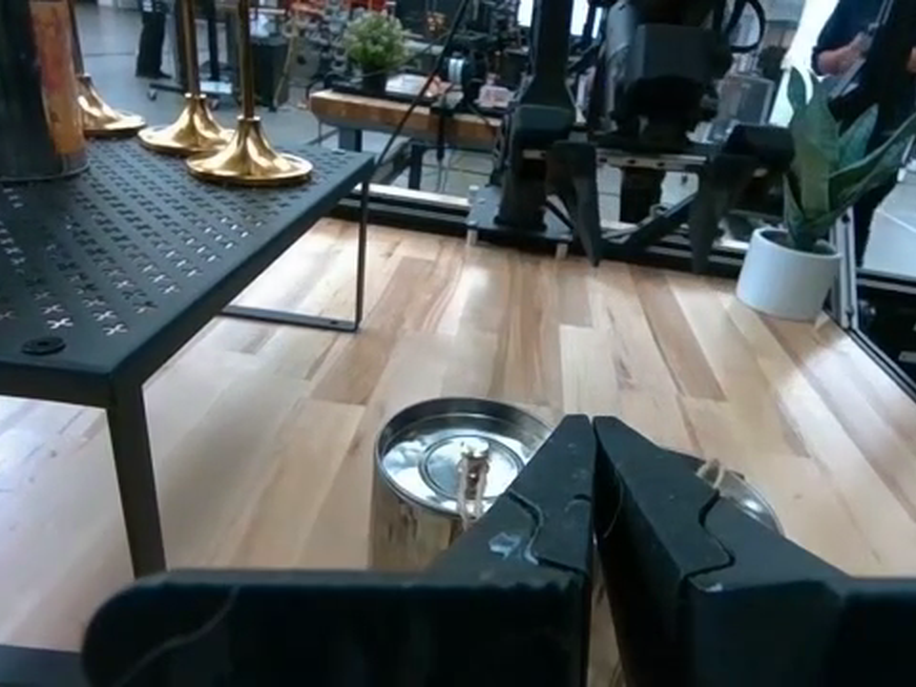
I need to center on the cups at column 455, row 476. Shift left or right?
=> Should be left.
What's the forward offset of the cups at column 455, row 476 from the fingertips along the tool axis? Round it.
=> I'd say 10 cm.
